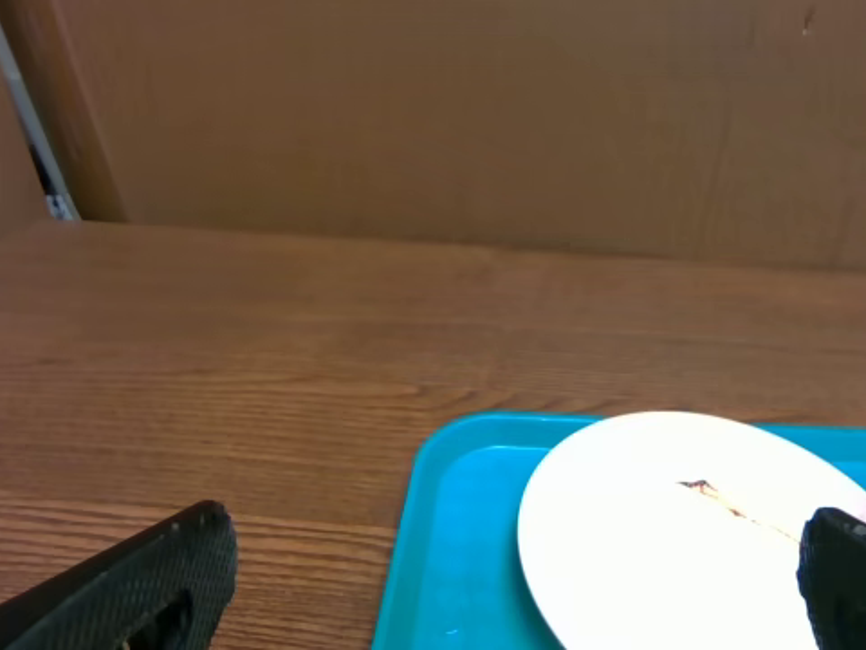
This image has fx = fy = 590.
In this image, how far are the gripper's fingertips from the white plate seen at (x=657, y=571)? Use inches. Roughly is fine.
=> about 8 in
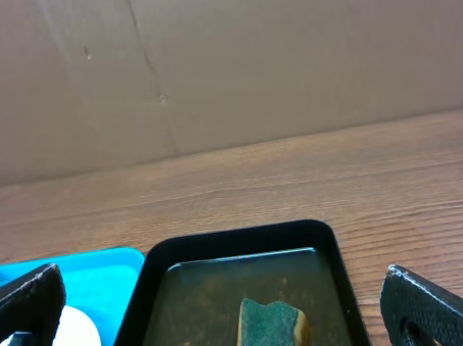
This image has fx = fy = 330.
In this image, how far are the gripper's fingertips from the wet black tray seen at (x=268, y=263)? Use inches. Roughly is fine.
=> about 10 in
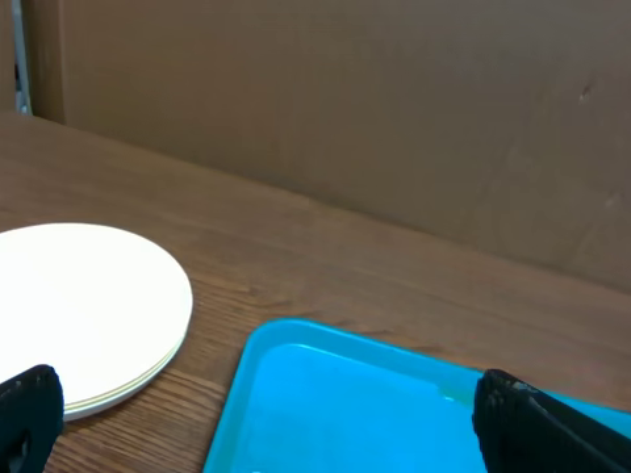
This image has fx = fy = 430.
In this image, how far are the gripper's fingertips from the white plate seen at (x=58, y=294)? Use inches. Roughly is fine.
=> about 11 in
